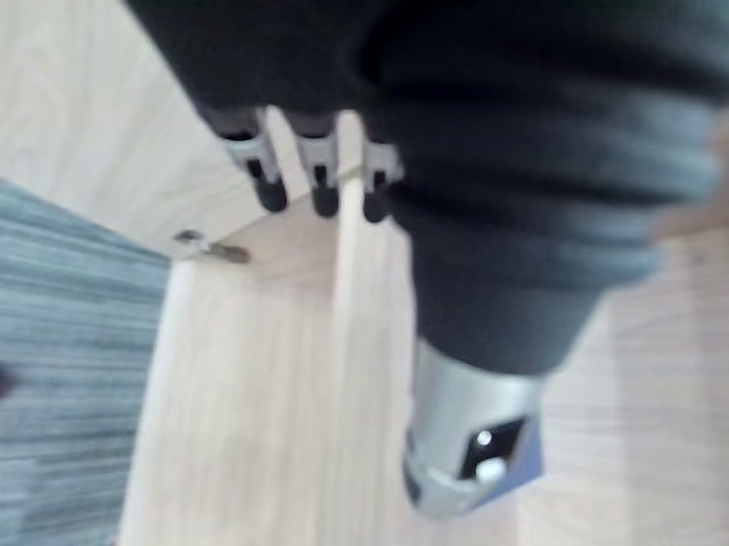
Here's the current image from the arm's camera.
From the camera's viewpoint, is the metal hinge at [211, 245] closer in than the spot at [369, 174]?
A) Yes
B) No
B) No
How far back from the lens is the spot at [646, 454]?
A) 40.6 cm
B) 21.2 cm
A) 40.6 cm
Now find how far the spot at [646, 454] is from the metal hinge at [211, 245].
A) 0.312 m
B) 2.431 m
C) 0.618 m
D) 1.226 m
C) 0.618 m
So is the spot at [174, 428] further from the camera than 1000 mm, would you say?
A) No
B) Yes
A) No
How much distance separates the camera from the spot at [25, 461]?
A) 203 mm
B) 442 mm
B) 442 mm
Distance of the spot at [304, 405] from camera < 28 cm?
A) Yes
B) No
B) No
